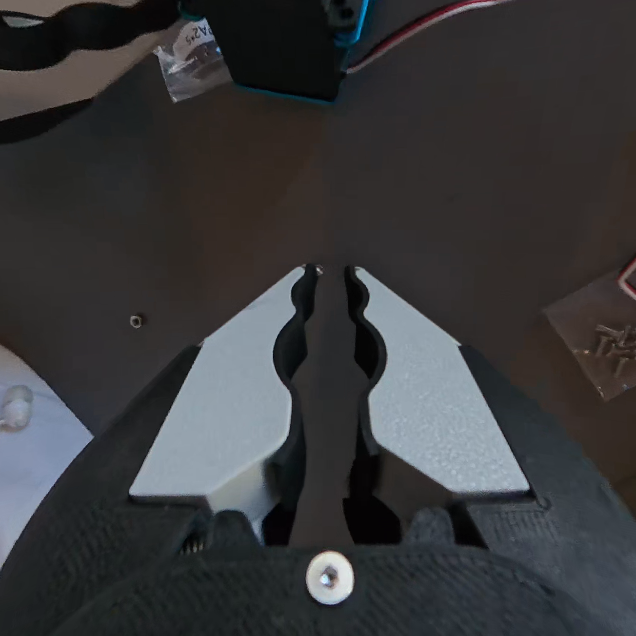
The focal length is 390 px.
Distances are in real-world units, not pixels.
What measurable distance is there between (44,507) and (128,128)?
0.179 m

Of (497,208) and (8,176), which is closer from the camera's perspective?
(497,208)

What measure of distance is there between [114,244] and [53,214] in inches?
1.62

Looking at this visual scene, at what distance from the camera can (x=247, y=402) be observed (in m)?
0.082

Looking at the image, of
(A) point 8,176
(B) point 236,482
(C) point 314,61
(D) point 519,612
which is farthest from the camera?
(A) point 8,176

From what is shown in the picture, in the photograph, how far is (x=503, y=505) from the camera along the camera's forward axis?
6.2 centimetres

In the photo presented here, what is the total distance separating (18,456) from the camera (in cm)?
21.1

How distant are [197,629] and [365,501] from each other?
0.495 ft

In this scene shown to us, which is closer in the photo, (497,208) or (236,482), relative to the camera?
(236,482)

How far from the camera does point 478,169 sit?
144mm

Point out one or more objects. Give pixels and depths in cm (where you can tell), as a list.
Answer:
- small nut [135,321]: 20.9 cm
- small screw [318,268]
- servo [284,24]: 11.7 cm
- earbud [15,407]: 21.7 cm

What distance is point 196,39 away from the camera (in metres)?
0.161

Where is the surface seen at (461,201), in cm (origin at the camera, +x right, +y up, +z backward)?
(5.6, 4.6, -14.8)

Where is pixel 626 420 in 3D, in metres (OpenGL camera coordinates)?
(0.117, -0.039, -0.144)

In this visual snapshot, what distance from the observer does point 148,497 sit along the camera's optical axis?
66 millimetres

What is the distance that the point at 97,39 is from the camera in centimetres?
13.2

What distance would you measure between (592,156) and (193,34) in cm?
16.3

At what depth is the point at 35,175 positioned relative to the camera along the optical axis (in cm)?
21.2
